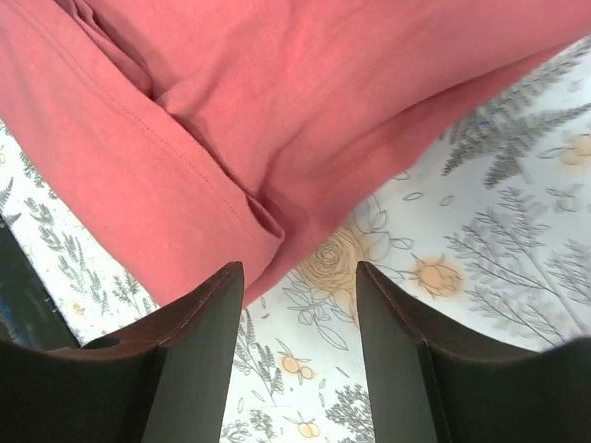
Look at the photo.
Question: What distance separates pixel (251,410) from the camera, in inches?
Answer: About 10.4 in.

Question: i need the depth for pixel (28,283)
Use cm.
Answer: About 33.1 cm.

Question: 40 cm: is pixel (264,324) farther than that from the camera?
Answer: No.

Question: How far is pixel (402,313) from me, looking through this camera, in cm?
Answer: About 9.3 cm.

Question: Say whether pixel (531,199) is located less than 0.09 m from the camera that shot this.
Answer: No.

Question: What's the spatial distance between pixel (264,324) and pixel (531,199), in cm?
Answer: About 15.9 cm.

